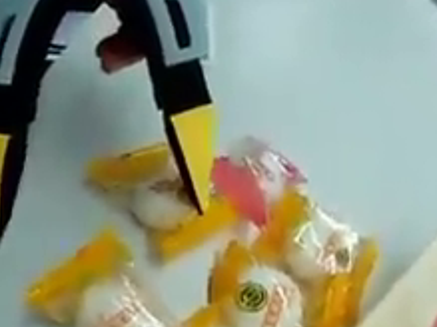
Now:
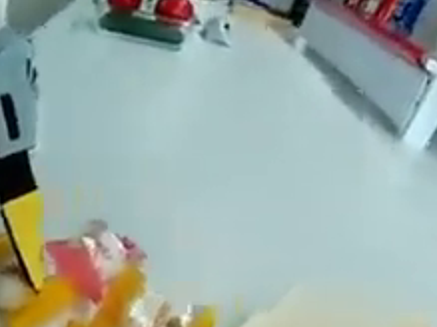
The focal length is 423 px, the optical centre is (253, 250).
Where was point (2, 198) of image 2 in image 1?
[170, 110]
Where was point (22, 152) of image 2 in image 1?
[194, 61]
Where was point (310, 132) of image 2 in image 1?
out of view
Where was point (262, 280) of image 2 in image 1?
[415, 218]
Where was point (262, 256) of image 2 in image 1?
[414, 193]
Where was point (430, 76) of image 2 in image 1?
out of view
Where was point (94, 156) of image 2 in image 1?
[238, 75]
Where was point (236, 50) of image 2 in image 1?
out of view
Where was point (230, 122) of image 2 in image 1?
[369, 53]
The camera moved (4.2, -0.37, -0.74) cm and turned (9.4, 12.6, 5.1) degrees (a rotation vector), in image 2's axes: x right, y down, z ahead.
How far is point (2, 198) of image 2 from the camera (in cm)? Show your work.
In image 1: (170, 110)
Lens distortion: too large to triangulate
Depth ≈ 17.9 cm
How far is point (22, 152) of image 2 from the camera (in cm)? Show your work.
In image 1: (194, 61)
Lens distortion: too large to triangulate
Depth ≈ 18.3 cm
